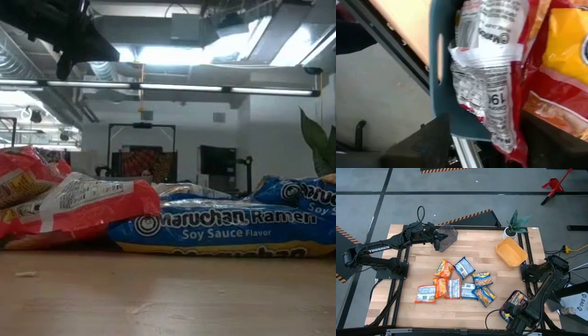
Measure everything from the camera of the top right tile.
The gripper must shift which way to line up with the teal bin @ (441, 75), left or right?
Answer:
left
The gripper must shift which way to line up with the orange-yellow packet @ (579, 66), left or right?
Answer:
right
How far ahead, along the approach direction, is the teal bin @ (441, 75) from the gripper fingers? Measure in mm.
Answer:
33 millimetres
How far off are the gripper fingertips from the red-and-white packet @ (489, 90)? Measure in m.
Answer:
0.037 metres
